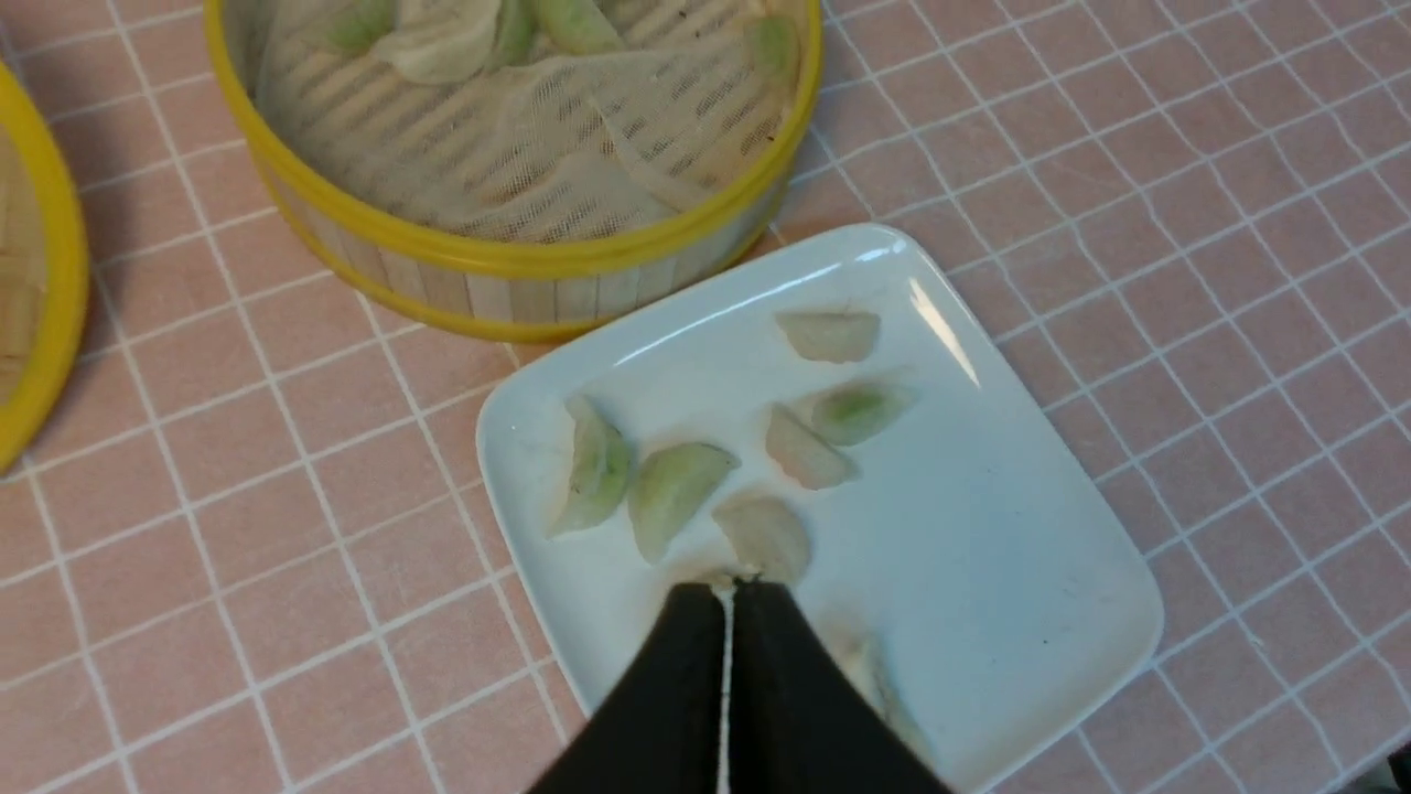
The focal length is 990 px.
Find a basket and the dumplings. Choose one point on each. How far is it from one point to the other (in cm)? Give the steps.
Basket: at (496, 260), depth ≈ 38.3 cm
Dumplings: at (671, 491), depth ≈ 40.9 cm
Difference in the image plane ≈ 11.3 cm
Depth difference = 40.9 - 38.3 = 2.6 cm
Distance = sqrt(difference in the image plane^2 + depth difference^2) = sqrt(11.3^2 + 2.6^2) = 11.6 cm
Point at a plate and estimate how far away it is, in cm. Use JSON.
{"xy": [992, 530], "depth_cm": 43.9}
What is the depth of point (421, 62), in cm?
43.8
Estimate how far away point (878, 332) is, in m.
0.47
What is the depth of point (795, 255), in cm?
45.6
